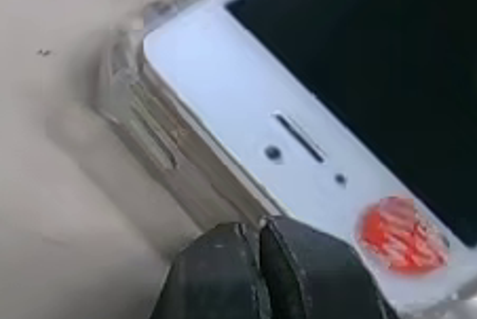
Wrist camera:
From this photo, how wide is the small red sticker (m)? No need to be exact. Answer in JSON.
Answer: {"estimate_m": 0.01}
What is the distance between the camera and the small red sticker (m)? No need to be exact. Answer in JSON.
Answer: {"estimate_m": 0.11}
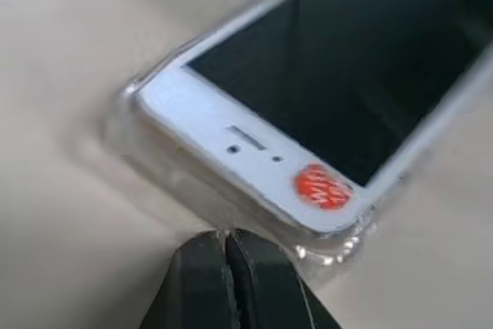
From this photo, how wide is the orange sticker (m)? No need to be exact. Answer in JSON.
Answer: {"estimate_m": 0.01}
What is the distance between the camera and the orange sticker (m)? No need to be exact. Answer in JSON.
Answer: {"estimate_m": 0.11}
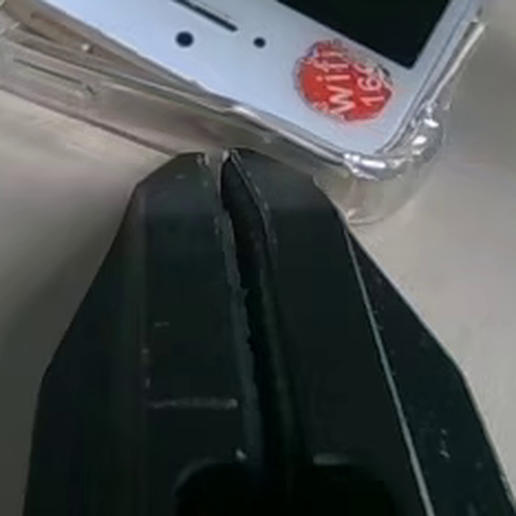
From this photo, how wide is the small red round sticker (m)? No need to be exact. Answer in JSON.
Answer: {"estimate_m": 0.01}
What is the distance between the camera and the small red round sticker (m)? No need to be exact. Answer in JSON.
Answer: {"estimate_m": 0.10}
